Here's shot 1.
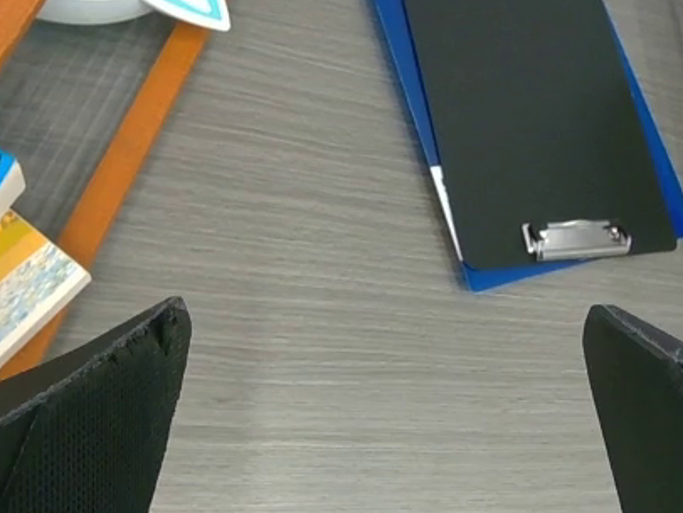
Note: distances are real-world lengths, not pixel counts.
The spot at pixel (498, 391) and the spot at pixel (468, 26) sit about 0.286 m from each other.
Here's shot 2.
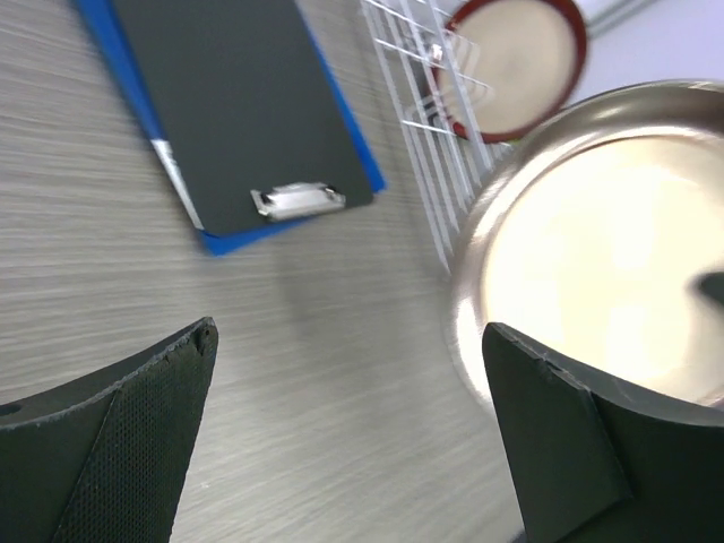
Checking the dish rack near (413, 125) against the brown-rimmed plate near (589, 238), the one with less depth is the brown-rimmed plate.
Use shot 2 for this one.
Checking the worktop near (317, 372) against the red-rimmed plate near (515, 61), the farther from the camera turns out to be the red-rimmed plate.
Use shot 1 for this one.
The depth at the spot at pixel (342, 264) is 0.438 m.
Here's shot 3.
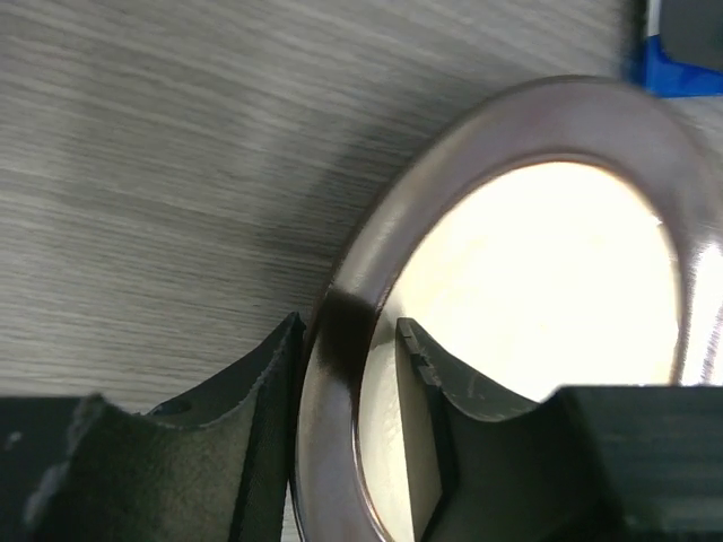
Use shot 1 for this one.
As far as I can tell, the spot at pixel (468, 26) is 0.517 m from the camera.
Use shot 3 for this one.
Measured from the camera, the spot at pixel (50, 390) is 0.145 m away.
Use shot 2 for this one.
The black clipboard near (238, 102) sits 0.385 m from the camera.
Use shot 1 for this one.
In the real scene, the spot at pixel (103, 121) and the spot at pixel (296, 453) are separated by 0.231 m, point to point.
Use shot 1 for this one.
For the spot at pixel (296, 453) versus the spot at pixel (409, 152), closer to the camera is the spot at pixel (296, 453).
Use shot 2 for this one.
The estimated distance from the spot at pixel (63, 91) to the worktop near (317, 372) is 0.275 m.
